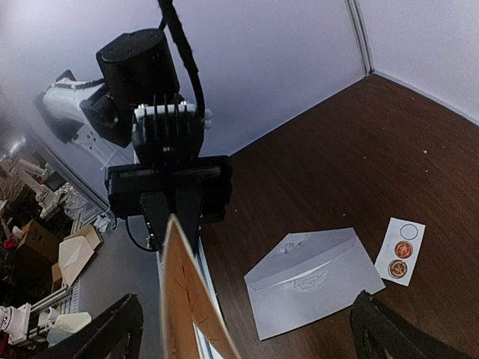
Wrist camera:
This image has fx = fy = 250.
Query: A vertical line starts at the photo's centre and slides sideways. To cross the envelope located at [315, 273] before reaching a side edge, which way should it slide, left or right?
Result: right
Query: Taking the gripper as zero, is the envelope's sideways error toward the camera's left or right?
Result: right
